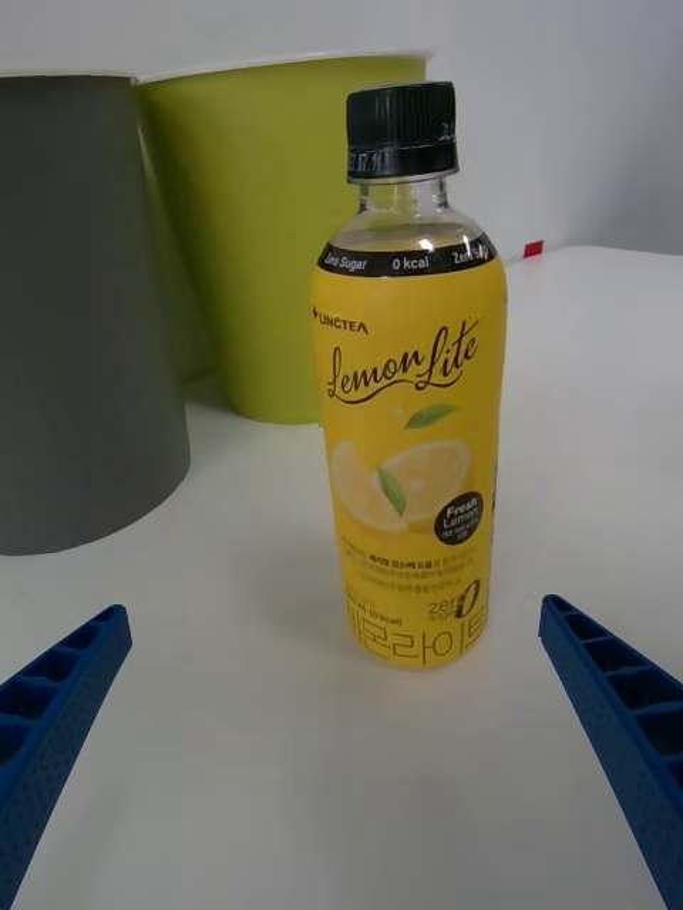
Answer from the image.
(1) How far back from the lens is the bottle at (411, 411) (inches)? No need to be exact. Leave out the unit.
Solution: 7
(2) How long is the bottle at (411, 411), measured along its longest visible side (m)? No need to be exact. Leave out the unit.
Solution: 0.20
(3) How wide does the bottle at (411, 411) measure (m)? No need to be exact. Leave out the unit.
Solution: 0.06
